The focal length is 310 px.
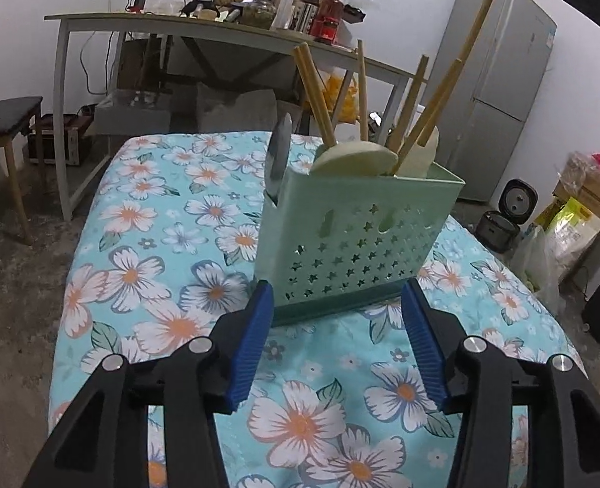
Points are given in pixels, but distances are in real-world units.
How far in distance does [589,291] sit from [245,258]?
216.7cm

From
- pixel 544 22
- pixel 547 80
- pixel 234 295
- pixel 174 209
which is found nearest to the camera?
pixel 234 295

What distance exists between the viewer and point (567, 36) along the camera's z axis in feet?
4.068

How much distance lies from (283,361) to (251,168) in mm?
337

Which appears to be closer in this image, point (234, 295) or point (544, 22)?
point (234, 295)

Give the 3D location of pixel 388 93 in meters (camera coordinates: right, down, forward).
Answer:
(0.649, -1.129, 2.059)

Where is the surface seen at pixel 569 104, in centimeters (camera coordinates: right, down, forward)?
(189.1, -94.5, 139.1)

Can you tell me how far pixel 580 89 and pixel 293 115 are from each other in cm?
202.6

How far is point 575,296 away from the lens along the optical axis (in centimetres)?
134.7

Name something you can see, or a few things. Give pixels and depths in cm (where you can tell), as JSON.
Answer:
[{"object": "mint-green perforated utensil holder", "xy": [356, 237], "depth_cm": 24.4}, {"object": "dark spoon", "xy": [279, 157], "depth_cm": 21.3}, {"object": "grey fridge", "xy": [502, 91], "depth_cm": 155.2}, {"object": "floral tablecloth", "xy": [155, 272], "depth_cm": 26.3}, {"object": "rice cooker", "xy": [512, 207], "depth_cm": 158.0}, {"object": "chopstick", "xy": [485, 11]}]

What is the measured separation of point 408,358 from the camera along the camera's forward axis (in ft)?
0.839

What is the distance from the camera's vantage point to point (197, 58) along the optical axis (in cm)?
144.5

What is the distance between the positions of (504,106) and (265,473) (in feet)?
7.564

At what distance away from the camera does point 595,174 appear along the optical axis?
107.6cm

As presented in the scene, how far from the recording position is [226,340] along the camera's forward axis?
85 mm

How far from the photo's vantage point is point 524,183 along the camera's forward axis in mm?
1473

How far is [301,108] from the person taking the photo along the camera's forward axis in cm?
139.8

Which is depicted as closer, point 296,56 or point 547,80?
point 296,56
